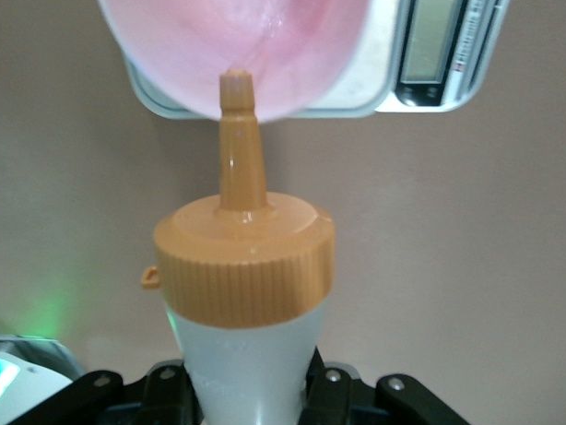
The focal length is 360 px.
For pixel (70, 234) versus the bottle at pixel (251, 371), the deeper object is pixel (70, 234).
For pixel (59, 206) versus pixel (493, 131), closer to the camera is pixel (493, 131).
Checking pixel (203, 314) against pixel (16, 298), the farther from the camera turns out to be pixel (16, 298).
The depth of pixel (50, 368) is 50.8 cm.
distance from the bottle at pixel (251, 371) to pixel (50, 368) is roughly 55.4 cm
